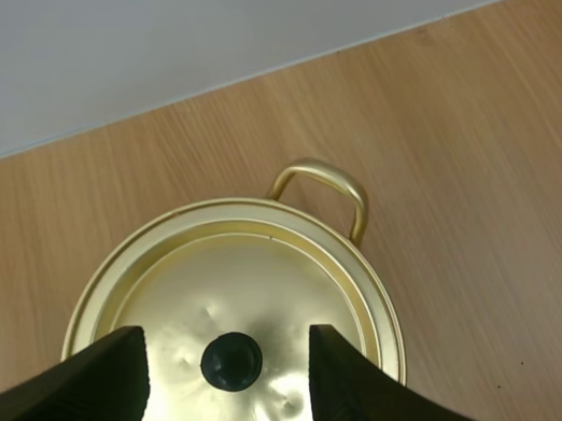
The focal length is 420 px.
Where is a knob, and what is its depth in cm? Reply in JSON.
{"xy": [230, 361], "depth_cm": 18.4}
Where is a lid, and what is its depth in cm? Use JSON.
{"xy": [244, 284], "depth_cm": 21.3}
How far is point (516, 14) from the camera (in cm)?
33.3
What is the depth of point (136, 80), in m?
0.29
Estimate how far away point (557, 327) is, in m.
0.27
